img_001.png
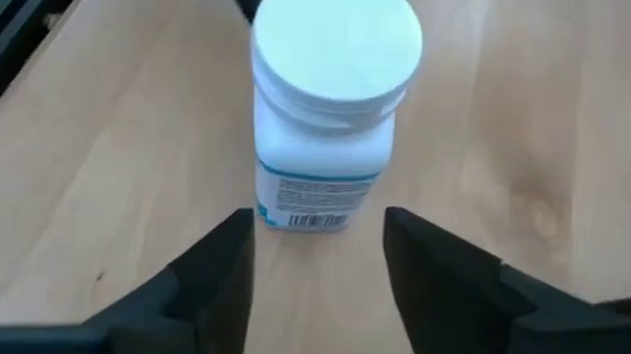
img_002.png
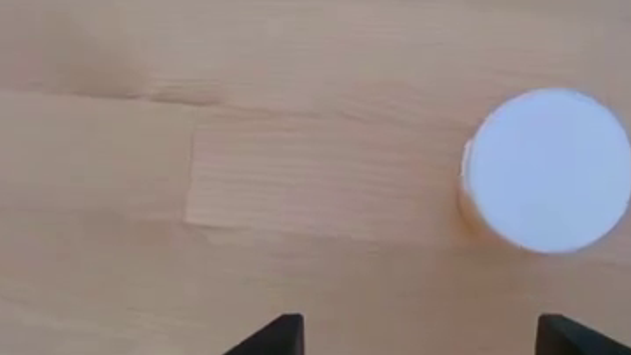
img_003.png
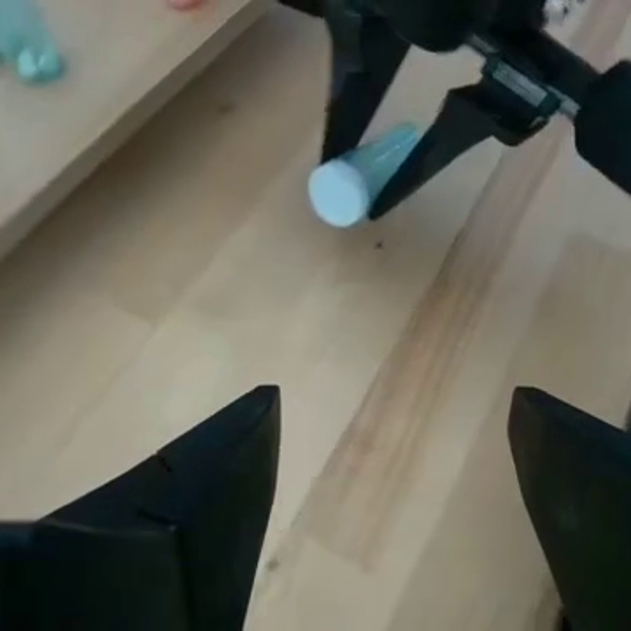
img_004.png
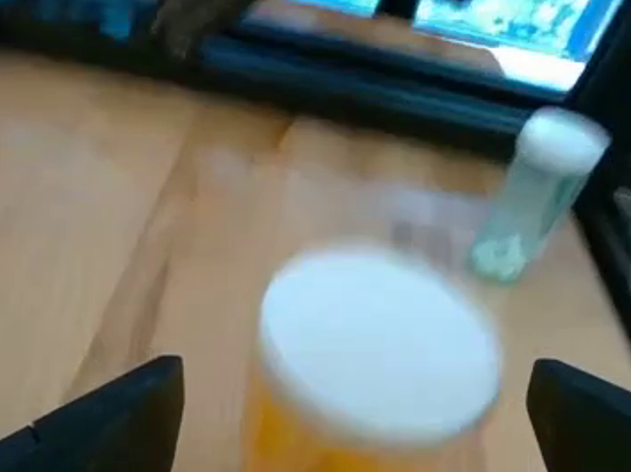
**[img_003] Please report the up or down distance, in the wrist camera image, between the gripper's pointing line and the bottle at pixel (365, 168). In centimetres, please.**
3.4 cm up

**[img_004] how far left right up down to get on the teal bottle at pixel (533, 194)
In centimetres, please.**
7.0 cm to the right and 1.7 cm up

